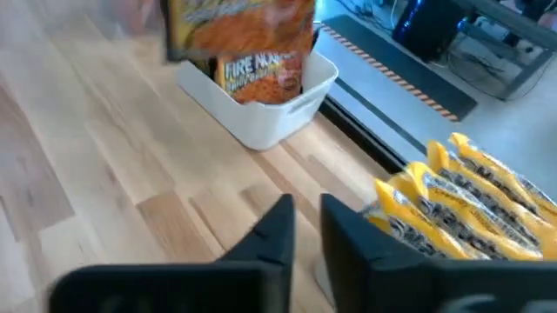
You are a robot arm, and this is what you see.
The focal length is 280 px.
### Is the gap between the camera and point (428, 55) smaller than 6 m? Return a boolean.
true

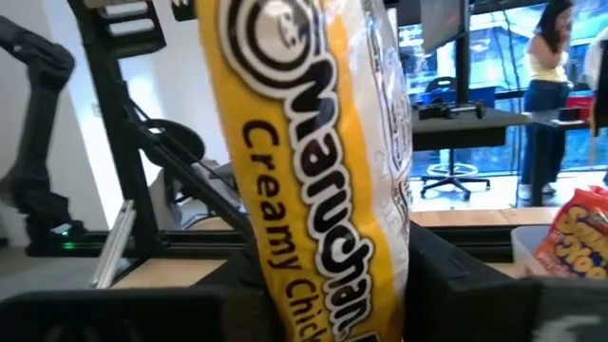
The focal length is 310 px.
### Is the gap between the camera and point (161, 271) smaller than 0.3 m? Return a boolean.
false

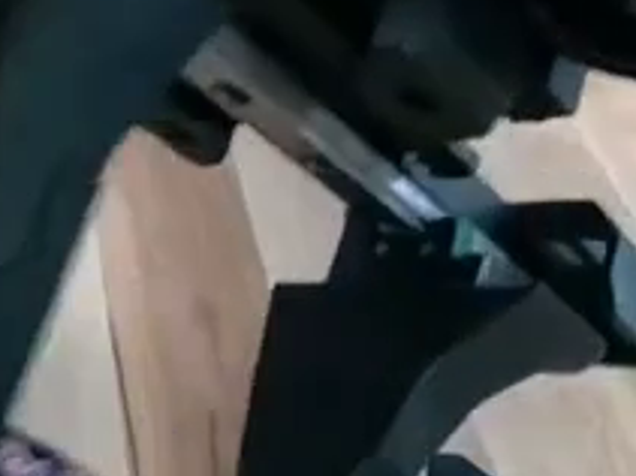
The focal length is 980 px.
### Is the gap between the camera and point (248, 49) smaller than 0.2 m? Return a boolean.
true

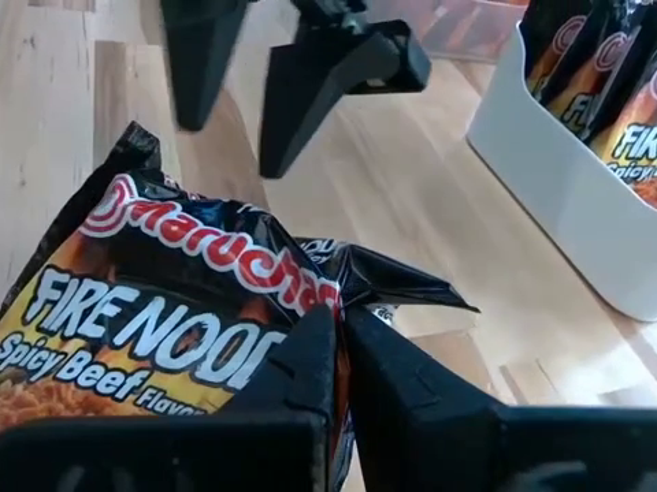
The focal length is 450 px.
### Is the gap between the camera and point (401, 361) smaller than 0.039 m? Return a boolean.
false

